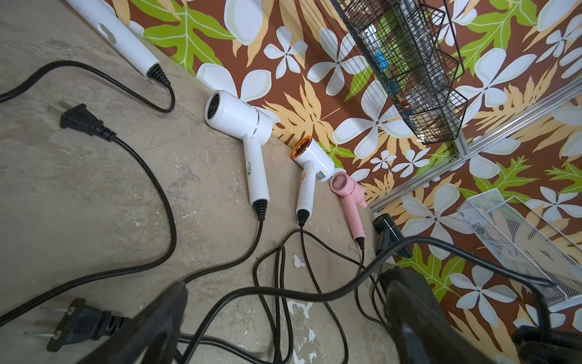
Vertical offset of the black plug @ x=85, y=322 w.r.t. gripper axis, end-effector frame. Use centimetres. Shift 5.7 centimetres down to line up.
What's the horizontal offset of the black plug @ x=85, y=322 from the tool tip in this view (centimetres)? 13.9 centimetres to the left or so.
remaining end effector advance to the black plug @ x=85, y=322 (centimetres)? Approx. 2.0 centimetres.
